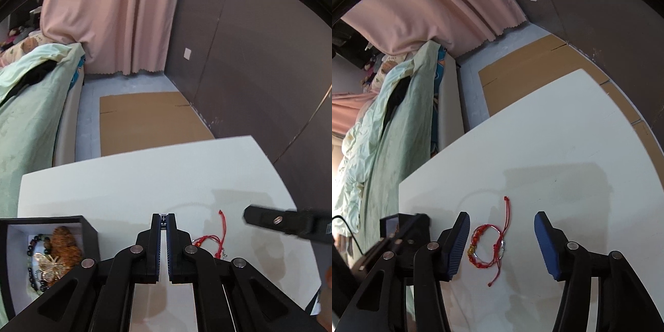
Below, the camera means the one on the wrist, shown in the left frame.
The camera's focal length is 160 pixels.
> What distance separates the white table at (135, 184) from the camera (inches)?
7.9 inches.
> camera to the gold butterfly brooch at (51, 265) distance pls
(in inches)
3.7 inches.
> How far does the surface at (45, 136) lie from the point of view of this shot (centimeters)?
29.5 centimeters.
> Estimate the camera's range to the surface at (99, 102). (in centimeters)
104.8 centimeters.
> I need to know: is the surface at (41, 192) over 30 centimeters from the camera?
No.
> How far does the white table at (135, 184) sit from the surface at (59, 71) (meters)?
0.632 meters.
